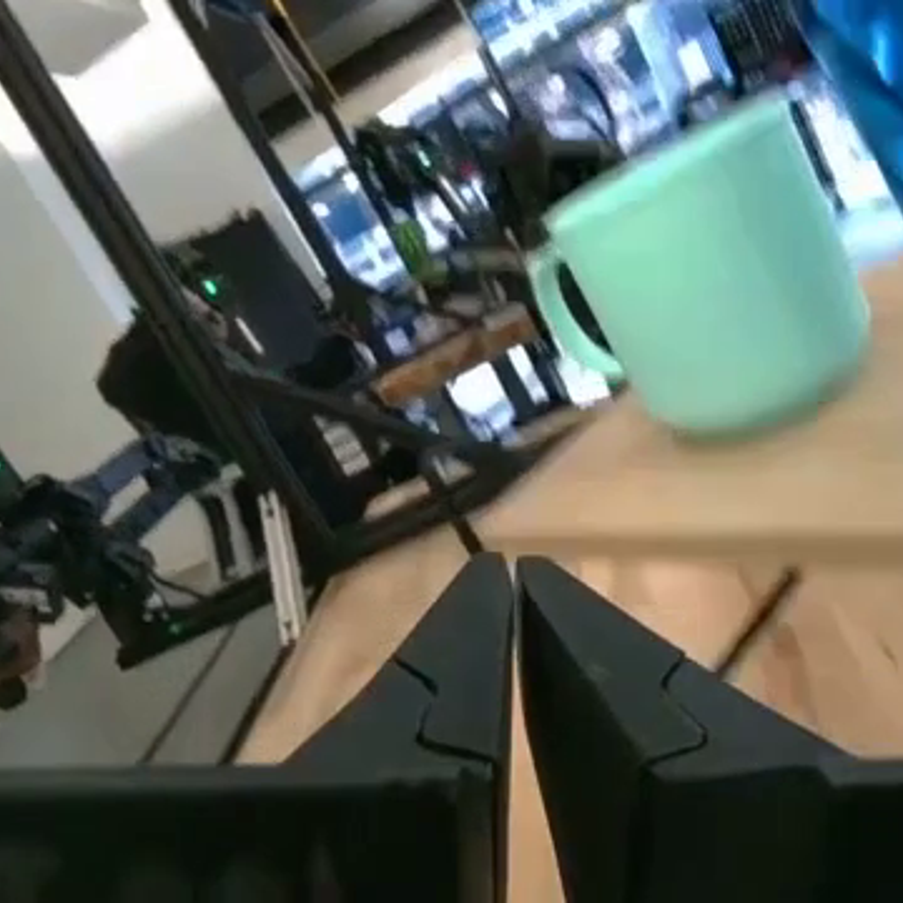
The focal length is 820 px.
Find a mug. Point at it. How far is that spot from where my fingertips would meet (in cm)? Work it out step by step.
Where the fingertips would meet: pixel (531, 590), depth ≈ 10.9 cm
Mug: pixel (708, 264), depth ≈ 23.9 cm
Ahead = object depth − fingertip depth = 23.9 − 10.9 = 13.0 cm
Right of the fingertips ≈ 6.4 cm
Down from the fingertips ≈ -7.3 cm
Distance = √(ahead² + right² + down²) = √(13.0² + 6.4² + (-7.3)²) = 16.2 cm
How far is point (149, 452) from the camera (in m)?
0.96
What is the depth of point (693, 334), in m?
0.25
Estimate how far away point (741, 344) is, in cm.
24.7
